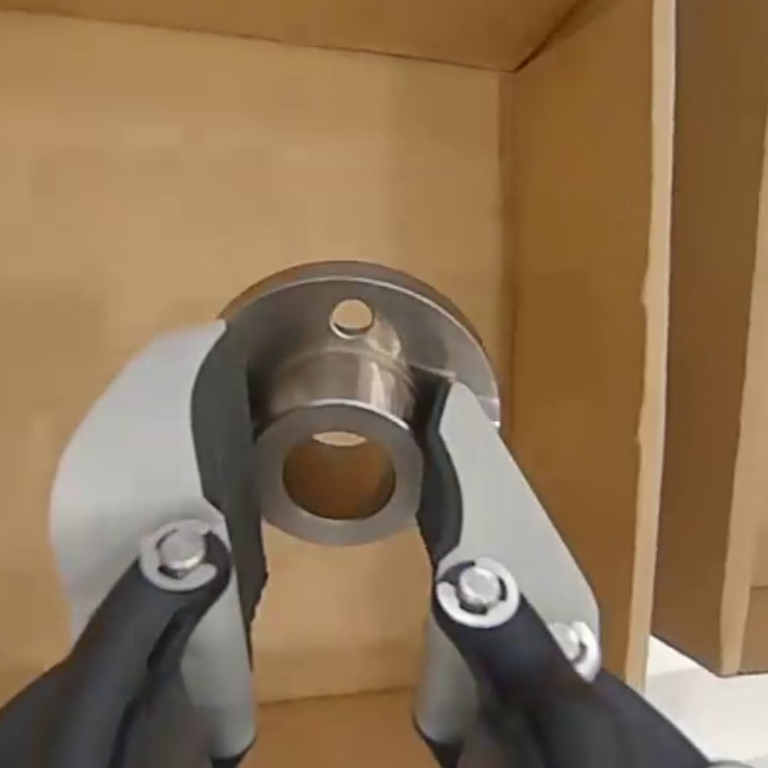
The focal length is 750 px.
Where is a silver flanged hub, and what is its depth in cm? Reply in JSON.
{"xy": [347, 347], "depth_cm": 12.4}
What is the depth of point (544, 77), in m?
0.220
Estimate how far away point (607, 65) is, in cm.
19.5
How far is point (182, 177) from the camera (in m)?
0.214
